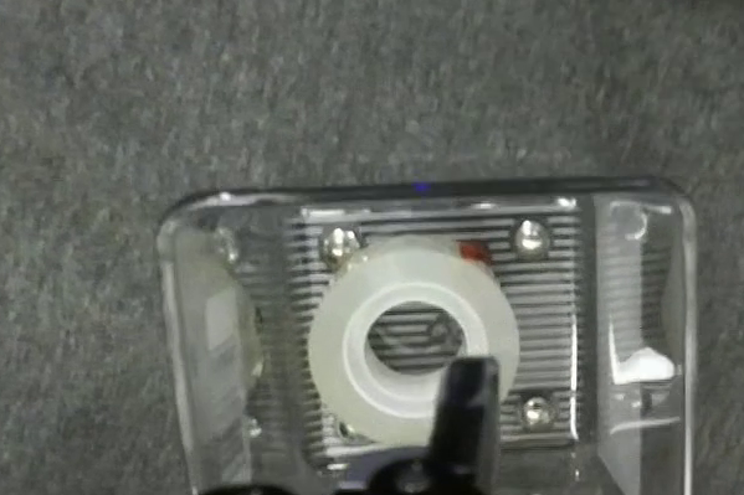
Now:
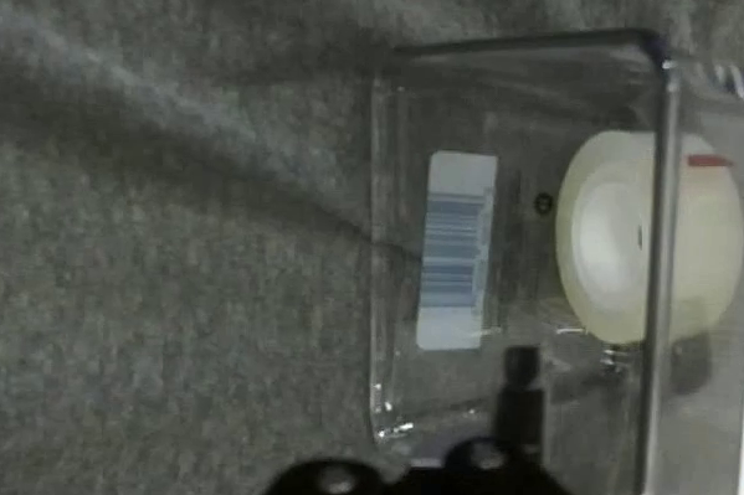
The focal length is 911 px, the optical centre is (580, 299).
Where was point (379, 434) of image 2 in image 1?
hidden
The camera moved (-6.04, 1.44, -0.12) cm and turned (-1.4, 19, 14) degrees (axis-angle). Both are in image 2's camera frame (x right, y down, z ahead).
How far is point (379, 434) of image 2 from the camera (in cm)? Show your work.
In image 1: hidden, so can't triangulate
Estimated depth ≈ 24.8 cm
